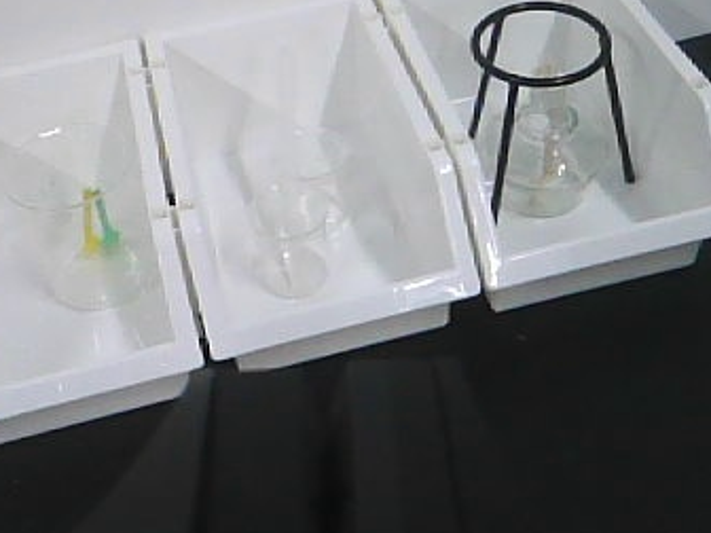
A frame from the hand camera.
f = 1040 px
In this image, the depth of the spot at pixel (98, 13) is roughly 25.9 inches.
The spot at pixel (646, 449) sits 22.7 inches from the camera.
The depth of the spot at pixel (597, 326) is 24.9 inches.
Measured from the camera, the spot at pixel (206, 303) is 22.1 inches away.
